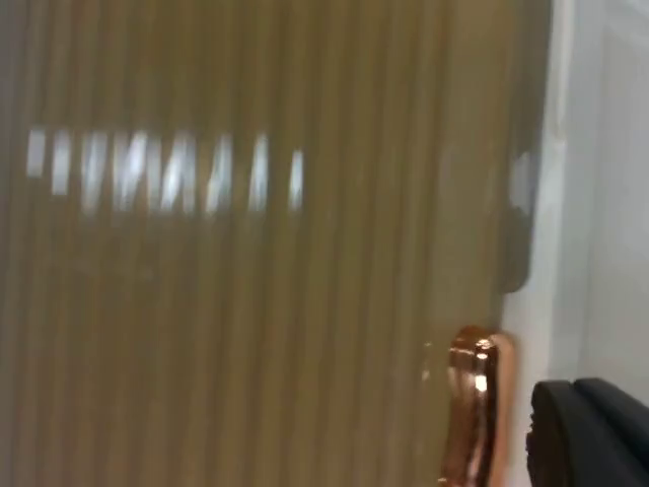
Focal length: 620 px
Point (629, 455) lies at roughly 11 cm from the camera.
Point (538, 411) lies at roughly 13 cm from the camera.
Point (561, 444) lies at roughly 12 cm from the camera.
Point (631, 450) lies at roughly 11 cm from the camera.
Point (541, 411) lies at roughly 13 cm from the camera.
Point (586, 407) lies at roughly 13 cm from the camera.
